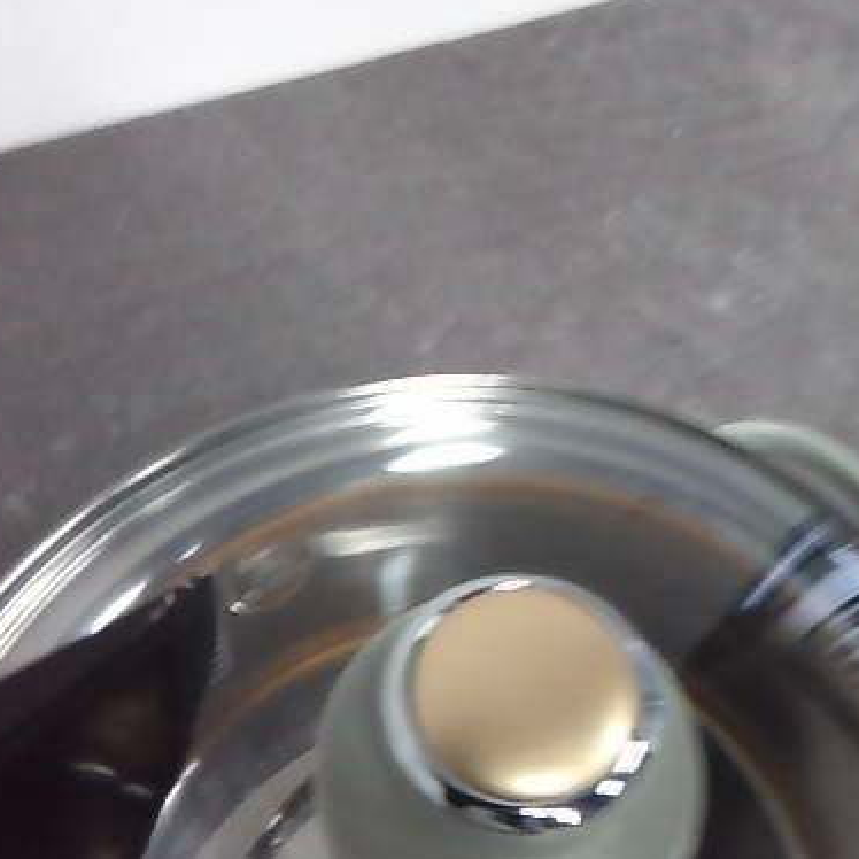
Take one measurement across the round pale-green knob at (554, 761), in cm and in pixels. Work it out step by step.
Actual span ≈ 7.1 cm
Edge pixels: (322, 761), (703, 761)
Apparent span = 703 − 322 = 381 px
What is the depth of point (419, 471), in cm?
29.9
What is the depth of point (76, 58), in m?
0.568
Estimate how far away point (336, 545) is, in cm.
29.5
